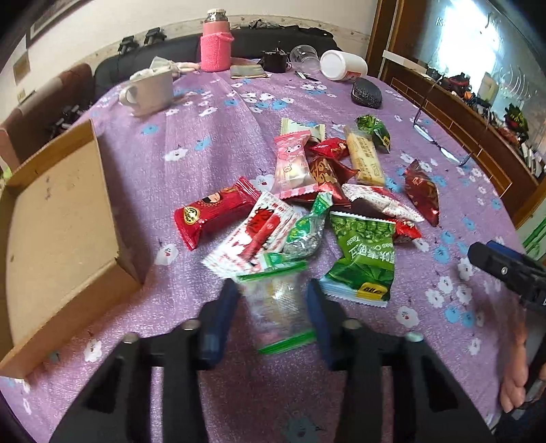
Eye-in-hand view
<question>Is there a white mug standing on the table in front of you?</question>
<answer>Yes, there is.</answer>
<question>How far back from the lens is the spot at (336, 273)? Roughly is fine.</question>
<answer>12 centimetres</answer>
<question>the depth at the point seen at (361, 258)? Roughly is fine.</question>
<answer>12 centimetres</answer>
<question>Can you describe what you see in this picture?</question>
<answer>A dark gripper reaches over a table with a purple floral cloth, where a pile of colorful packets lies beside an open cardboard box, with cups and other items farther back.</answer>
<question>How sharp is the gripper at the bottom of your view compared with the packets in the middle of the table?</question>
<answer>The gripper looks blurry, while the packets in the middle are clearer.</answer>
<question>How far back from the lens is the purple flowered tablecloth seen at (211, 142)? Roughly is fine.</question>
<answer>20 centimetres</answer>
<question>What's the distance from my viewpoint to the spot at (233, 205)? Roughly is fine.</question>
<answer>15 centimetres</answer>
